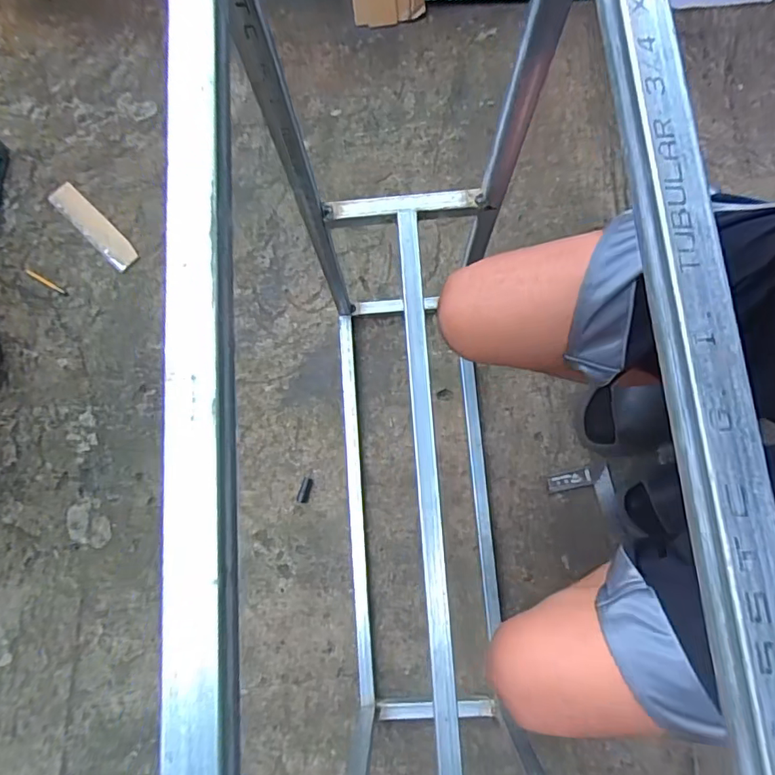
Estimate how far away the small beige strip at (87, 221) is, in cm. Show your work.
Opposite edges: (56, 189), (132, 265)
Actual size ≈ 18.1 cm
Apparent size = √((132 - 56)² + (265 - 189)²) = 107 px
Focal length ≈ 500 px
Depth = focal length · actual size / apparent size = 500 · 18.1 / 107 = 84.6 cm
